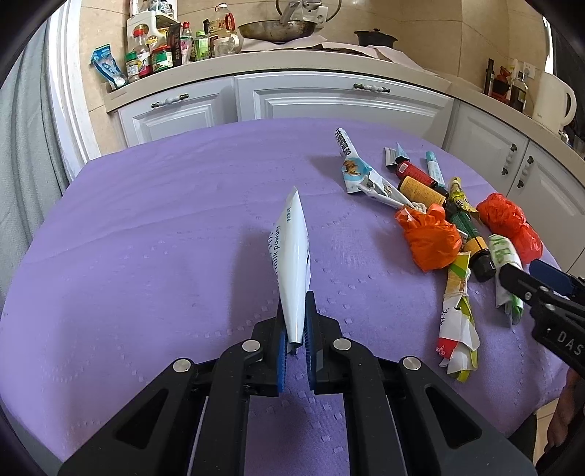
how wide the white milk powder packet at pixel x=293, y=256 is? Report lengths in mm. Answer: 20
distance camera the white milk powder packet at pixel x=293, y=256
Report lengths in mm. Answer: 114
